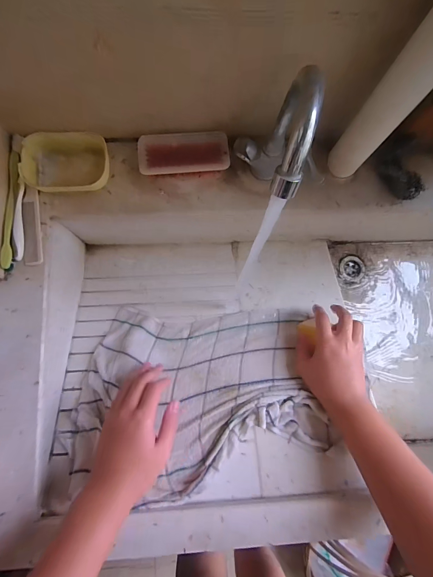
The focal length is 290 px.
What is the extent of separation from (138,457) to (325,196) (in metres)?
0.459

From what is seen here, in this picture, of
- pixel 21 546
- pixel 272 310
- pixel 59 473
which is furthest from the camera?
pixel 272 310

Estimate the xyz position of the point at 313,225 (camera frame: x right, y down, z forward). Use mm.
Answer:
(189, -122, 573)

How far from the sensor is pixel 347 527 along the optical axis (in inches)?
15.52

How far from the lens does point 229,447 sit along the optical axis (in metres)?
0.432

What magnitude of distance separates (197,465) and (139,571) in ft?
3.598

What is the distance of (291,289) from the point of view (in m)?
0.582

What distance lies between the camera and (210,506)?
389 millimetres

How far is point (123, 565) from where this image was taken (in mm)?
1111

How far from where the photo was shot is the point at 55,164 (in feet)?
1.423

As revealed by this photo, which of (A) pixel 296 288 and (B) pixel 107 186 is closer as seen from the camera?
(B) pixel 107 186

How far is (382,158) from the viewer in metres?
0.449

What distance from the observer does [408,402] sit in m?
0.630

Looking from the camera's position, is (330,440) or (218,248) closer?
(330,440)

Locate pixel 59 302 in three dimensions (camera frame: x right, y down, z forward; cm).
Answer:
(-25.0, 2.2, 46.8)

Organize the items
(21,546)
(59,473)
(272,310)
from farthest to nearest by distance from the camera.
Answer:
(272,310), (59,473), (21,546)

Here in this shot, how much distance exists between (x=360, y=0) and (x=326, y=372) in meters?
0.428

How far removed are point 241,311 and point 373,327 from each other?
1.057 feet

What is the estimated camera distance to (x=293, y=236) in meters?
0.603

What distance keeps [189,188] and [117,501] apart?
16.38 inches

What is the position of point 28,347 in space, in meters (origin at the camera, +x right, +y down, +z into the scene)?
(-0.256, 0.080, 0.403)

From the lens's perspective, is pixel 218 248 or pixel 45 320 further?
pixel 218 248

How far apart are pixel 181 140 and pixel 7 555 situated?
59.3 cm
